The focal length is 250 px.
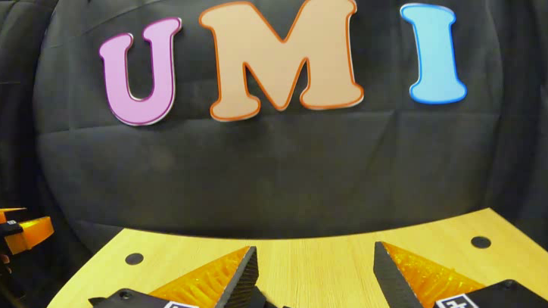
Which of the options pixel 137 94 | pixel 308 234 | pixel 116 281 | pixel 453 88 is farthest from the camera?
pixel 308 234

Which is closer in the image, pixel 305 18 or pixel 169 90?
pixel 305 18

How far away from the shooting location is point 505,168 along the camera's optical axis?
51.6cm

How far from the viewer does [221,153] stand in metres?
0.599

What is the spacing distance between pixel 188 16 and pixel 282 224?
0.661 meters

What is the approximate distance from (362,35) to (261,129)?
34.4 centimetres

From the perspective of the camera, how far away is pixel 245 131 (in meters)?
0.579

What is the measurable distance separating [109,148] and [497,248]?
105.4 cm

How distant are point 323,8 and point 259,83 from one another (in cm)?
25.3

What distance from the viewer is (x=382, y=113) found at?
21.12 inches

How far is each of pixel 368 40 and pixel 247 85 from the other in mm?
306

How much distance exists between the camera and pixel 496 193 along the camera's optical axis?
54.4 cm

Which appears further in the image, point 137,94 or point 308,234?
point 308,234

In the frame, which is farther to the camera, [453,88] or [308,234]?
[308,234]

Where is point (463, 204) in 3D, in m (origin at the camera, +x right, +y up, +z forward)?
(0.554, -0.167, 0.565)

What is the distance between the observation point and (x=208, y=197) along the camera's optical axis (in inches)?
25.02

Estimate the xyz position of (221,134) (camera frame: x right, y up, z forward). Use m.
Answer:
(-0.126, 0.054, 0.585)

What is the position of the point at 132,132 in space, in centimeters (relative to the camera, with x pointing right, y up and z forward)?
(-38.6, 6.8, 59.4)

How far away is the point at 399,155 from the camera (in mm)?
558

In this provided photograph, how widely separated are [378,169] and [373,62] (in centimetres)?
29.4

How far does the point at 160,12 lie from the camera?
1.651ft

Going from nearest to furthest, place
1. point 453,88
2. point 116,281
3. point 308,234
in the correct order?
point 116,281 < point 453,88 < point 308,234

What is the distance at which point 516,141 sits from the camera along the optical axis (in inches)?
19.17
